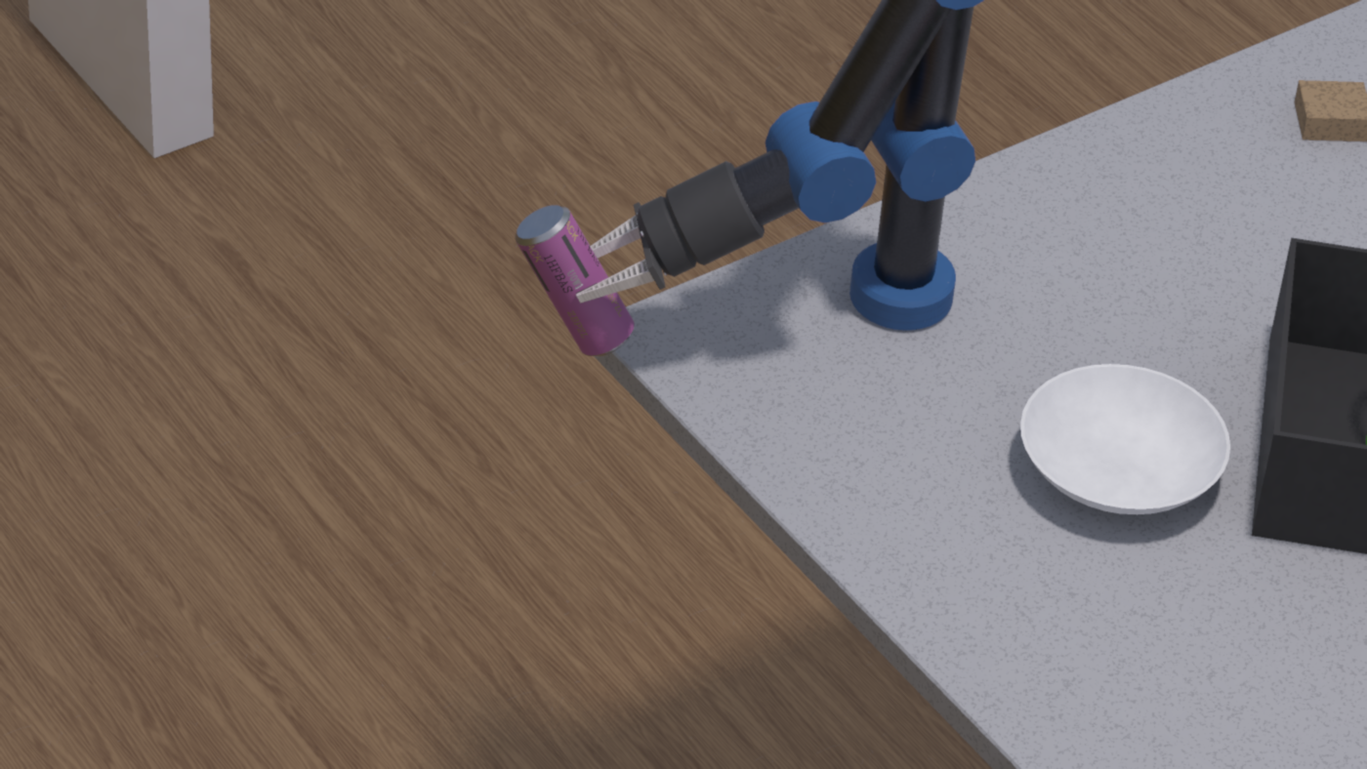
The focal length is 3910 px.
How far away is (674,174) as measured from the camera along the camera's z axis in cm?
514.0

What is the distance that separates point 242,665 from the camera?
4.453 metres

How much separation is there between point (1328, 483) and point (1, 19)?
2553 millimetres

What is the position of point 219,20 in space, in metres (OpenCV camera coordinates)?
(-0.632, -0.495, 5.326)

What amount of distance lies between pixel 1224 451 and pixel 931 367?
0.282m

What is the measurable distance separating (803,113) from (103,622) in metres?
1.466

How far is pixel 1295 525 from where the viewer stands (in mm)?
3334

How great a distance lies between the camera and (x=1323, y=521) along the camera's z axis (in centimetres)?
332.6

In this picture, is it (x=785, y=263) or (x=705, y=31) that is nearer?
(x=785, y=263)

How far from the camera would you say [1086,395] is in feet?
11.277

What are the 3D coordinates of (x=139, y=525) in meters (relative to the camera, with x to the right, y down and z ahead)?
(-0.641, 0.166, 4.608)

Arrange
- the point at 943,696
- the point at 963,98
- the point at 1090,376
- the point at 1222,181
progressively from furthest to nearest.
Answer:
the point at 963,98 → the point at 1222,181 → the point at 1090,376 → the point at 943,696

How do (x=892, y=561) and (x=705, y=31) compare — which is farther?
(x=705, y=31)

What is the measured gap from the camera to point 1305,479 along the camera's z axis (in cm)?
329.7

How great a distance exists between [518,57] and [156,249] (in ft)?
2.033

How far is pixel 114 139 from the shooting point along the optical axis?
16.826 ft

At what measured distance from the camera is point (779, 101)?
5264 mm
